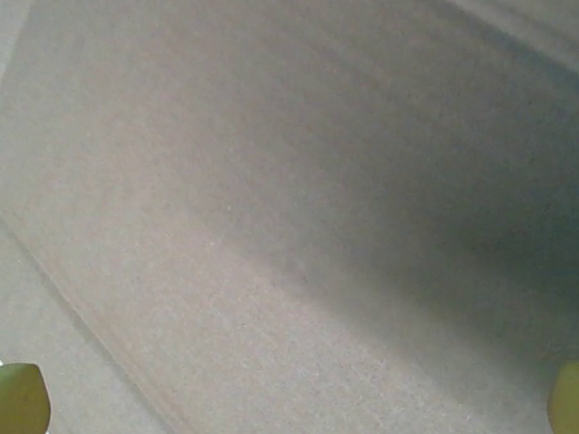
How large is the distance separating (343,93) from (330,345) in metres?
0.074

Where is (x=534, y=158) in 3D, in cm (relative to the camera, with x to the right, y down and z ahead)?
(6.1, -1.4, 12.5)

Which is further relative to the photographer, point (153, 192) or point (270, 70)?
point (153, 192)

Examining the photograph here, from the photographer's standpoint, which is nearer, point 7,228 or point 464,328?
point 464,328

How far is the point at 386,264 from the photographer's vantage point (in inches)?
5.63

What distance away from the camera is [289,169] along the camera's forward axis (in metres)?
0.157

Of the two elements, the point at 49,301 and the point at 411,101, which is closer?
the point at 411,101

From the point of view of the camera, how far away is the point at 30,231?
0.216m

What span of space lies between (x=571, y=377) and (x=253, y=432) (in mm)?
108

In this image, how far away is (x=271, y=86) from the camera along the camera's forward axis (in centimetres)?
15.9

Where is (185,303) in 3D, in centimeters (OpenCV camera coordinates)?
(-3.6, 3.0, 17.7)

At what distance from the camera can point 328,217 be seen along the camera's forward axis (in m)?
0.151

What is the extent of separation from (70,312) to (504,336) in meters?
0.162

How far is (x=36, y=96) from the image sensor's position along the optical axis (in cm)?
21.3

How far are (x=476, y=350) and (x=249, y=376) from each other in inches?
2.83

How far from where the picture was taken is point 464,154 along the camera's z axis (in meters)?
0.132

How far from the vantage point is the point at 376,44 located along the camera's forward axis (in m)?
0.143

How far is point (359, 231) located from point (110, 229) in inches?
3.94

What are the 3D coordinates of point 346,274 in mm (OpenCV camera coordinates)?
(17, 17, 149)

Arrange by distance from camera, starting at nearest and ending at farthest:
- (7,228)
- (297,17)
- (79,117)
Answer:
(297,17) → (79,117) → (7,228)

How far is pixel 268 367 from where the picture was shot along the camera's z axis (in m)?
0.162

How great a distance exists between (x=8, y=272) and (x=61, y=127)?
7.1cm

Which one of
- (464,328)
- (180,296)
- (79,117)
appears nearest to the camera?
(464,328)
